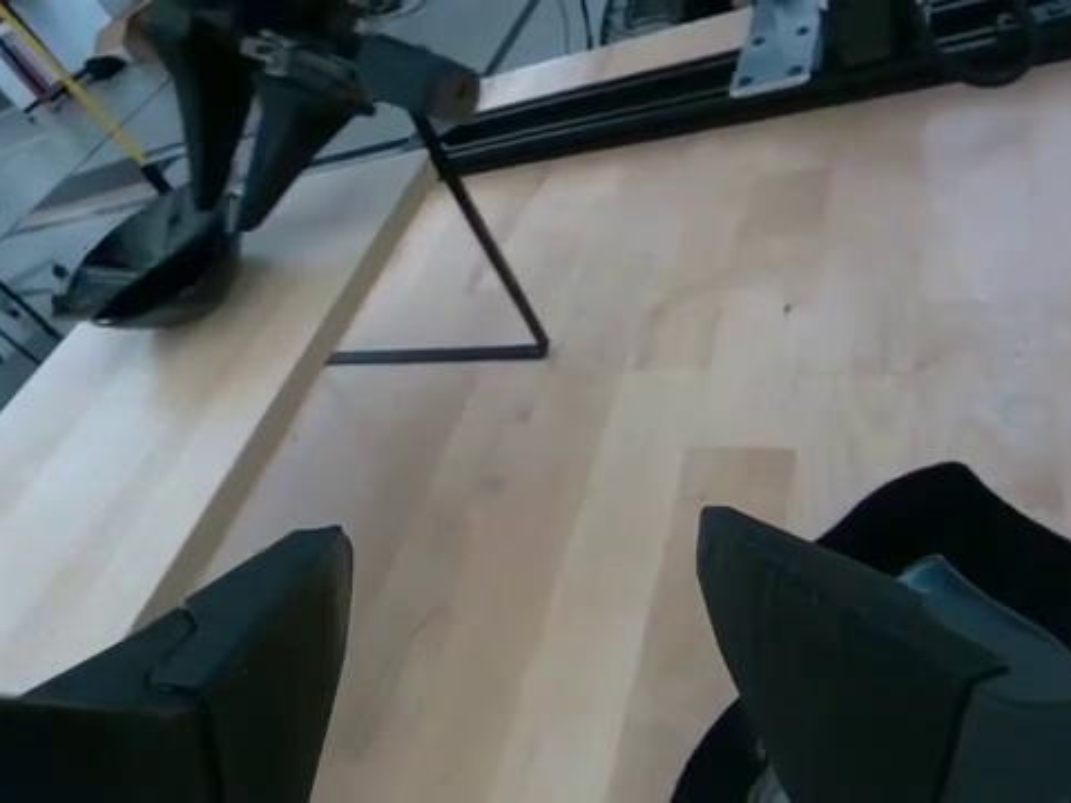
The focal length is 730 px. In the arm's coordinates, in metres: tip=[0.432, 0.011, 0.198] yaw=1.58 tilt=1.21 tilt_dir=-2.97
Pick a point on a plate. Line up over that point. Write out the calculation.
Plate: at (947, 556)
Where the gripper would land: below the picture
Error right in the picture ~ 0.107 m
Error up in the picture ~ 0.088 m
Picture right, in the arm's axes = (cos(yaw), sin(yaw)) = (cos(1.58), sin(1.58)) = (-0.009, 1.000)
Picture up, in the arm's axes = (-sin(yaw), cos(yaw)) = (-1.000, -0.009)
Move = error right * picture right + error up * picture up = 0.107 * (-0.009, 1.000) + 0.088 * (-1.000, -0.009) = (-0.089, 0.106) m
New position = tip + move = (0.432, 0.011) + (-0.089, 0.106) = (0.343, 0.117) m
Distance to move = sqrt((-0.089)**2 + 0.106**2) = 0.138 m
Lined up to begin with (within 0.02 m)? 0.138 >= 0.02, so no
